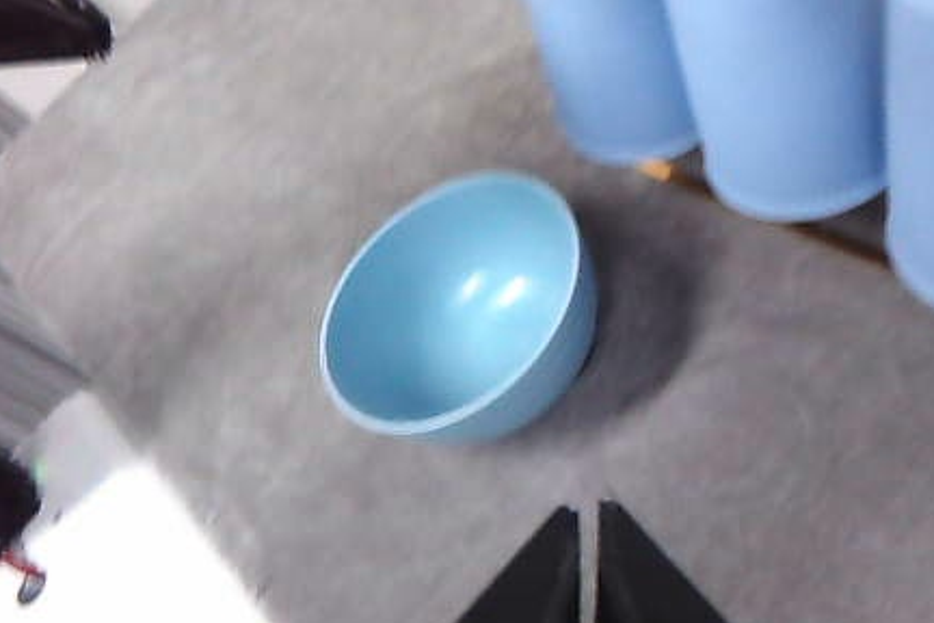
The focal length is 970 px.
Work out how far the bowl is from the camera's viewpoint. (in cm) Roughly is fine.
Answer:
44
